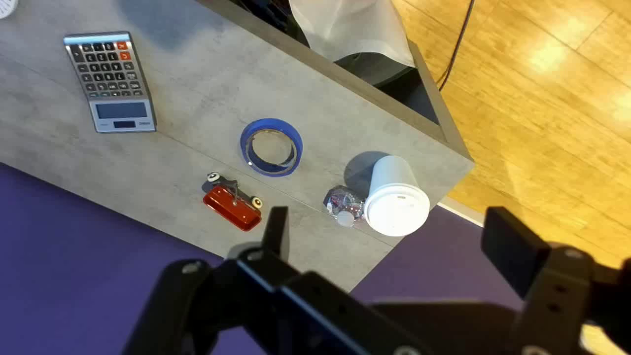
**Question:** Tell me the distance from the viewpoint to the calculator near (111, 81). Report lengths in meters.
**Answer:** 0.539

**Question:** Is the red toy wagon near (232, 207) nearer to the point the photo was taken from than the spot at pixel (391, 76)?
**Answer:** yes

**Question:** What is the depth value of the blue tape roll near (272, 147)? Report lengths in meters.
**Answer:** 0.590

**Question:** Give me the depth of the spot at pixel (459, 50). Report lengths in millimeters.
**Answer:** 1197

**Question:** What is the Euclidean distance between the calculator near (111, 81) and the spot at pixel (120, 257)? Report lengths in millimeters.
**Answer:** 314

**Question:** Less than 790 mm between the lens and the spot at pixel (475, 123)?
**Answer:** no

